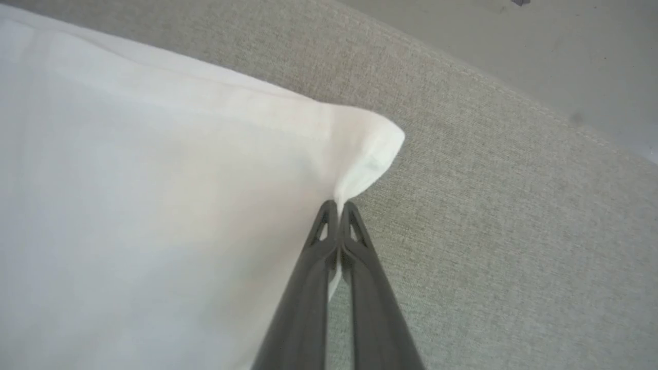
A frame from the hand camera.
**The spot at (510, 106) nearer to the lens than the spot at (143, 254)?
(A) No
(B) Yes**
(A)

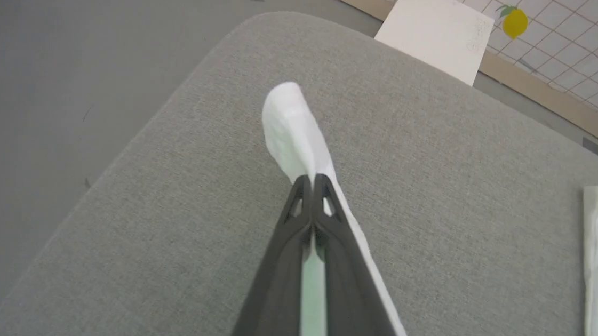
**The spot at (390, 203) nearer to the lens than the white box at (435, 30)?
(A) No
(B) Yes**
(B)

